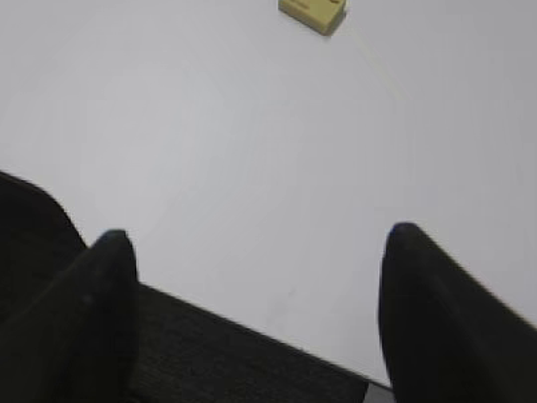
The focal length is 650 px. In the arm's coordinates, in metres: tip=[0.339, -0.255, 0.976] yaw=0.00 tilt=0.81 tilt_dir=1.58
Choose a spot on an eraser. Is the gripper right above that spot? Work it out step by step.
Eraser: at (307, 0)
Going straight down, the gripper lands at: (259, 390)
Gap right in the picture ≈ 0.028 m
Gap up in the picture ≈ 0.183 m
Picture right, in the arm's axes = (cos(yaw), sin(yaw)) = (cos(0.00), sin(0.00)) = (1.000, 0.000)
Picture up, in the arm's axes = (-sin(yaw), cos(yaw)) = (0.000, 1.000)
Move = gap right × picture right + gap up × picture up = 0.028 × (1.000, 0.000) + 0.183 × (0.000, 1.000) = (0.028, 0.183) m
Target = tip + move = (0.339, -0.255) + (0.028, 0.183) = (0.367, -0.072) m
Length of the move = √(0.028² + 0.183²) = 0.185 m
Lined up (within 0.02 m)? 0.185 ≥ 0.02, so no
